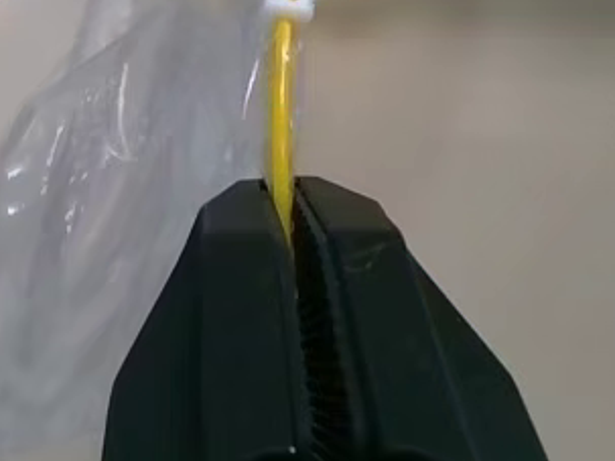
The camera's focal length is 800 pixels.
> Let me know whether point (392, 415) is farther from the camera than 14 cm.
nope
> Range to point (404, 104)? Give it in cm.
around 20 cm
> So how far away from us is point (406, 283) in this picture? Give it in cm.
around 8 cm
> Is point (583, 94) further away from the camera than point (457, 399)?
yep
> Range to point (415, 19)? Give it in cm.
around 21 cm
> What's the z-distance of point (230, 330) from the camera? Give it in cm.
around 7 cm
